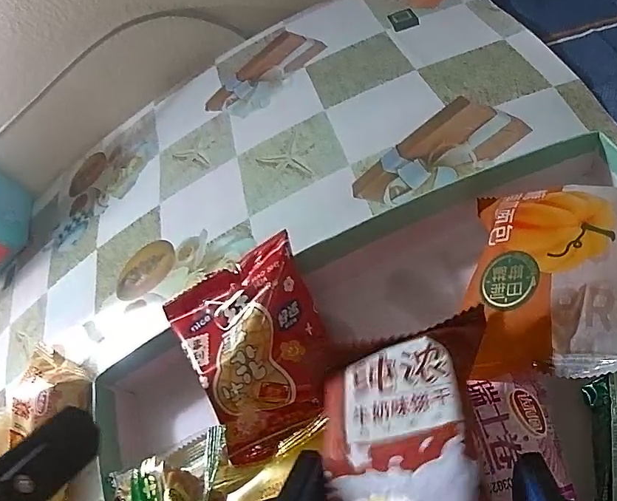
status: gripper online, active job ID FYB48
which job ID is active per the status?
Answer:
Job ID FYB48
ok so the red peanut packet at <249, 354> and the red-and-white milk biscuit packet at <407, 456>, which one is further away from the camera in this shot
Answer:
the red peanut packet
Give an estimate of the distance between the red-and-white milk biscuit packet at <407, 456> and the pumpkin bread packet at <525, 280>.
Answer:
0.072 metres
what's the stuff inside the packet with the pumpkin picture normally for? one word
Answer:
Eating
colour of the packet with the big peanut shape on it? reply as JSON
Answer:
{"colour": "red"}
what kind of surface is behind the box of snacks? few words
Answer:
checked, beach-themed covering
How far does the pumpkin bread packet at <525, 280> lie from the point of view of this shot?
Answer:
0.132 metres
